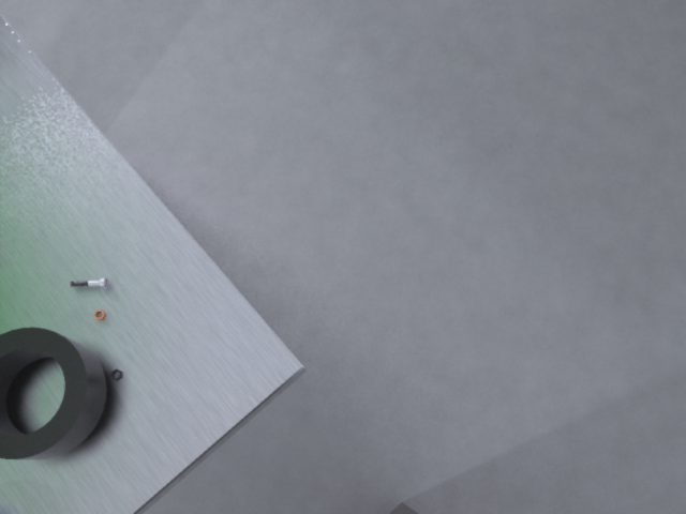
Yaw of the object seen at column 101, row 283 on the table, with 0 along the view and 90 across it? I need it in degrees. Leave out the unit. 89
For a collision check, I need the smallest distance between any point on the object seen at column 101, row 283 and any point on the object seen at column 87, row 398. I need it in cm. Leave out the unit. 5.1
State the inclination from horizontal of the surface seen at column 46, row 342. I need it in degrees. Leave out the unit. 0
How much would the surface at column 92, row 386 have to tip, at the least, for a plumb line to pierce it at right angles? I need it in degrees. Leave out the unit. 90
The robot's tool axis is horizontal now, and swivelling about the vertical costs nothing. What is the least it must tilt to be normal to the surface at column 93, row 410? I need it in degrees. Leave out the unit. 0
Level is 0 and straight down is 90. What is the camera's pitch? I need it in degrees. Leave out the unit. 72
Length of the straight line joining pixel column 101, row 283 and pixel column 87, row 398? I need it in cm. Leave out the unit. 12.1
